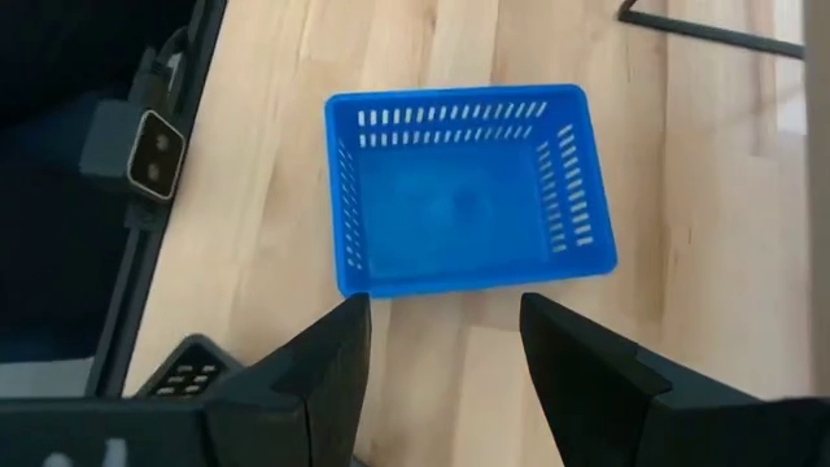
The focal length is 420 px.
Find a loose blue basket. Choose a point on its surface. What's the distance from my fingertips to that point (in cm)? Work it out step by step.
Where the fingertips would meet: at (452, 308), depth ~ 10.9 cm
Loose blue basket: at (463, 191), depth ~ 28.8 cm
Ahead = object depth - fingertip depth = 28.8 - 10.9 = 17.9 cm
Right of the fingertips ~ 2.5 cm
Down from the fingertips ~ -4.9 cm
Total distance = sqrt(ahead**2 + right**2 + down**2) = sqrt(17.9**2 + 2.5**2 + (-4.9)**2) = 18.7 cm
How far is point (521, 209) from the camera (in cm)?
29.0
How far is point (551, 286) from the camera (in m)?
0.283
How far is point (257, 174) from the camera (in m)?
0.277
